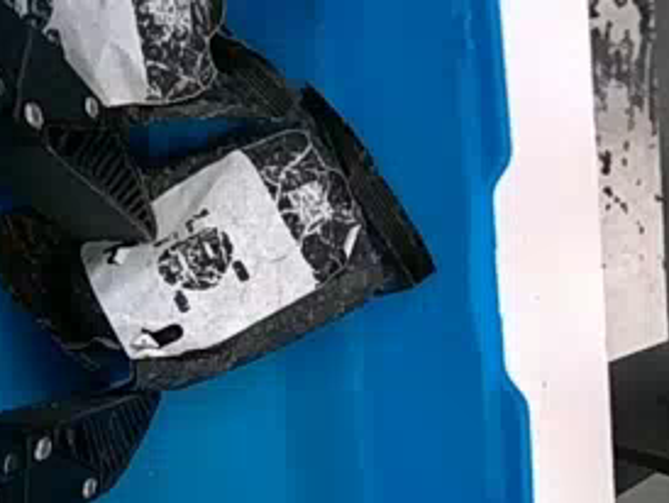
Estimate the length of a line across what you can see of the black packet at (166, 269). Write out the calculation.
Real span ≈ 12.6 cm
Edge pixels: (38, 319), (386, 184)
Span in pixels = √((386 − 38)² + (319 − 184)²) = 373 px
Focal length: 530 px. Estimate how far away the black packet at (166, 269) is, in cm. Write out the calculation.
Distance from the camera = focal length × real span ÷ span in pixels = 530 × 12.6 ÷ 373 = 17.9 cm
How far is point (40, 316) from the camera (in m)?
0.168
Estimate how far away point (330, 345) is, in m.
0.237
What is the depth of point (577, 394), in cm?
33.6
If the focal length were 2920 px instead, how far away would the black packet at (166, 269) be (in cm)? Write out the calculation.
Distance from the camera = focal length × real span ÷ span in pixels = 2920 × 12.6 ÷ 373 = 98.6 cm
